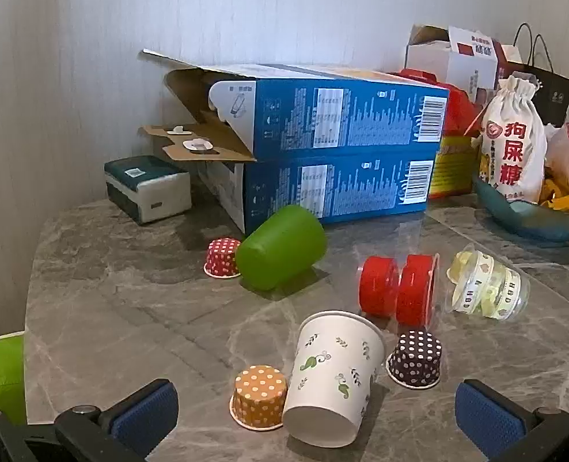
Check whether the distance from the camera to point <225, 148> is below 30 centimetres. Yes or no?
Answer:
No
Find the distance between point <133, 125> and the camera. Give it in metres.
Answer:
Estimated at 0.665 metres.
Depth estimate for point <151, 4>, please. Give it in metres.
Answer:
Roughly 0.592 metres from the viewpoint.
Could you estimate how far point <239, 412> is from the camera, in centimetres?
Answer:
28.7 centimetres or so.
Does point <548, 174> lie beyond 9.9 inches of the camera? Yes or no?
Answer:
Yes
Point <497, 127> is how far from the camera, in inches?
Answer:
I'd say 22.2 inches.
